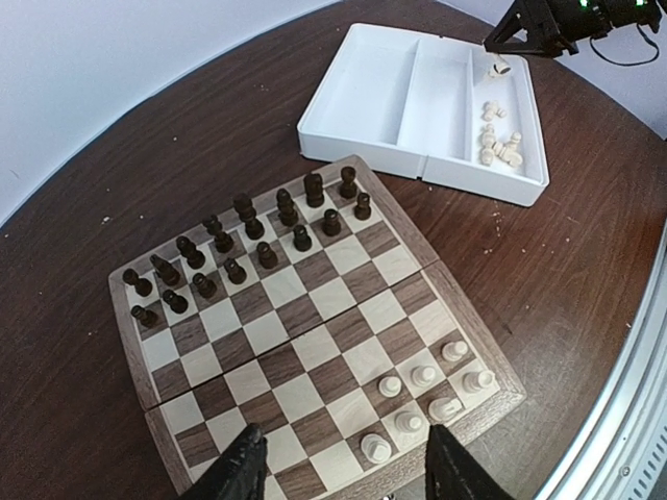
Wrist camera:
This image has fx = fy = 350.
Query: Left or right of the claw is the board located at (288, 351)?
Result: left
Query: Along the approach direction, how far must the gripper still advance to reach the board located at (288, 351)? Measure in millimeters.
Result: about 151 millimeters
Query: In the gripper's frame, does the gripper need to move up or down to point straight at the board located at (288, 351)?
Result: down
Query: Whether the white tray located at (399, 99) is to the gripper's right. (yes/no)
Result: yes
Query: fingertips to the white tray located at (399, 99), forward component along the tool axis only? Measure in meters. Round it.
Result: about 0.41 meters
